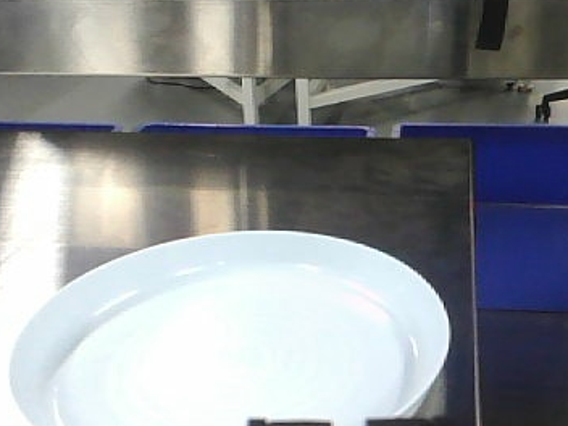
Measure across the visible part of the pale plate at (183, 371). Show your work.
True span ≈ 17.6 cm
Endpoints: (29, 420), (434, 293)
Apparent span = √((434 - 29)² + (420 - 293)²) = 424 px
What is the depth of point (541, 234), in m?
1.036
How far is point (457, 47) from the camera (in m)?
0.567
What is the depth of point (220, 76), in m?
0.600
